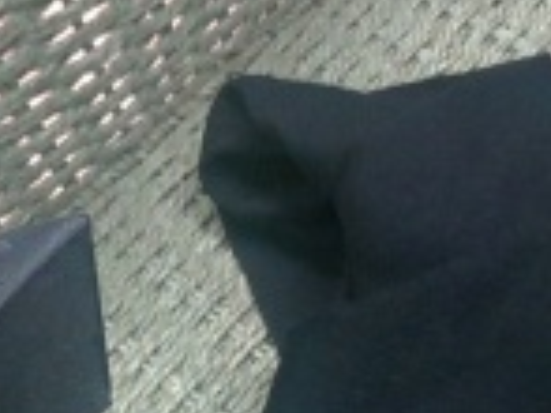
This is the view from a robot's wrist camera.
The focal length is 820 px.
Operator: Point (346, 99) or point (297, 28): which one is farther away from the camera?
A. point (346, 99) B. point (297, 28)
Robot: B. point (297, 28)
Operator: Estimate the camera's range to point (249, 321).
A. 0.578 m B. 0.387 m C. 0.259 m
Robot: C. 0.259 m
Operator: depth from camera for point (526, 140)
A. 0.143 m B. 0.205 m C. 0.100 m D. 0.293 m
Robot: B. 0.205 m
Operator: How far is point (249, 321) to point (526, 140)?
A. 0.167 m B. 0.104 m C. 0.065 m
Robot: B. 0.104 m
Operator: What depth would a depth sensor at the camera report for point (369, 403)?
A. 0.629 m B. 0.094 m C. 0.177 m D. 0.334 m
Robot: C. 0.177 m
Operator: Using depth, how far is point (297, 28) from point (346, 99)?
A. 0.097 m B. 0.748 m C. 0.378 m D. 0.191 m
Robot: A. 0.097 m
